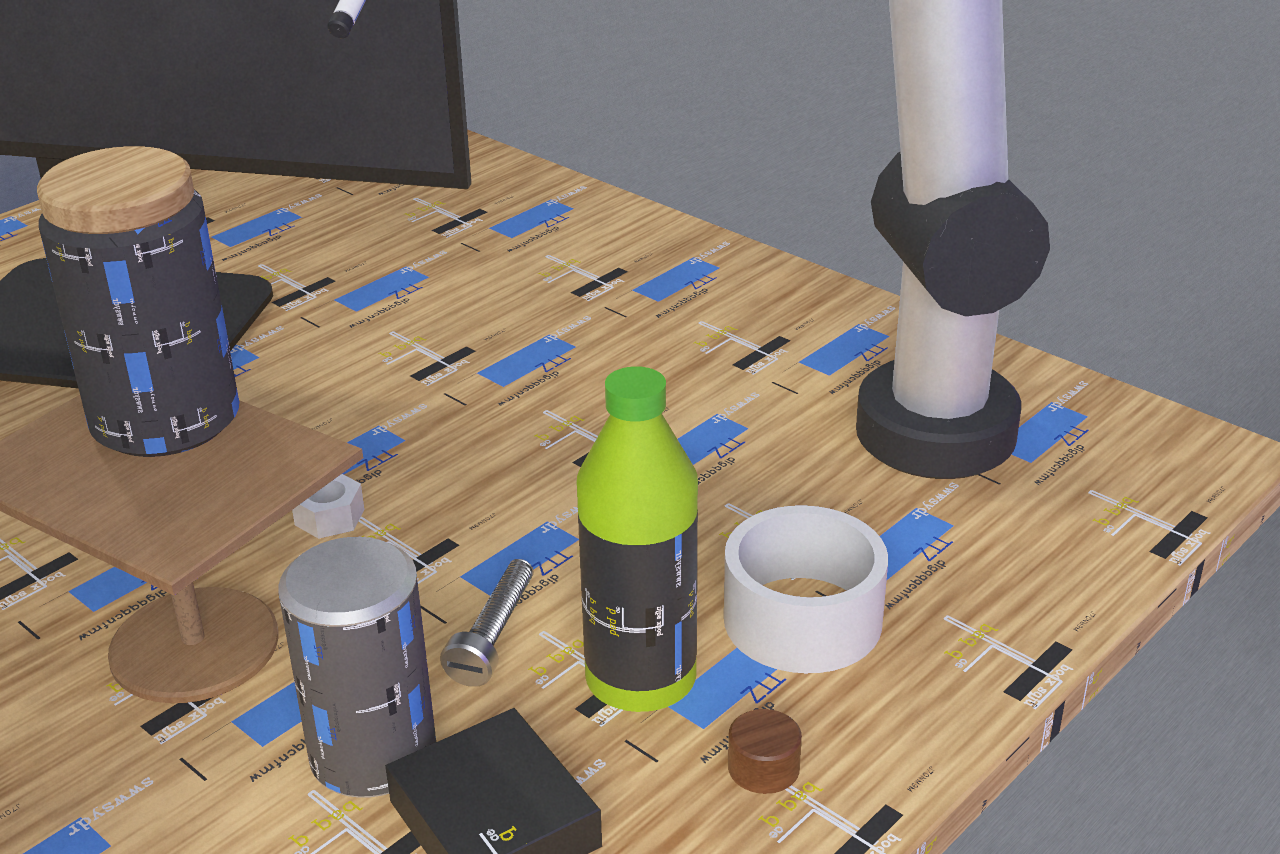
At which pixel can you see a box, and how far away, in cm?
[493, 794], 77.3 cm

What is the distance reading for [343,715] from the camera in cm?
77.3

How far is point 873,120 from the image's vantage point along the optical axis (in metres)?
3.532

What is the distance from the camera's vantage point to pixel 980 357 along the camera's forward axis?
1.011 metres

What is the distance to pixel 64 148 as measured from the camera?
1.126m

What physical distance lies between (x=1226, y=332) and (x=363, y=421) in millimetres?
2041

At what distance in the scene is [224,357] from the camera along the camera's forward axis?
0.837 metres

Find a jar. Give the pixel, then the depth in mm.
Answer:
[138,299], 780 mm

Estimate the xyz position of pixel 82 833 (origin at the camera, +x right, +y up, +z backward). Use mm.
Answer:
(-277, -202, -792)

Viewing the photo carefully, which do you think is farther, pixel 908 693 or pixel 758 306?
pixel 758 306

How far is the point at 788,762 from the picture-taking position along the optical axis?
79.8cm

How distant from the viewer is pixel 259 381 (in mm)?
1145

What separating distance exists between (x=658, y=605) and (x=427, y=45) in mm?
423

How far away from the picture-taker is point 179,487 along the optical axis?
813 mm

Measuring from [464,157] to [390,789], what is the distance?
1.480 ft

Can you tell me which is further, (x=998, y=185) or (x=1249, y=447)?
(x=1249, y=447)

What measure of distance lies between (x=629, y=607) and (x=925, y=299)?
303 mm

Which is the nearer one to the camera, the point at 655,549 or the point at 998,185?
the point at 655,549

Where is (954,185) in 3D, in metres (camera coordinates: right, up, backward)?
(0.185, 0.142, -0.937)
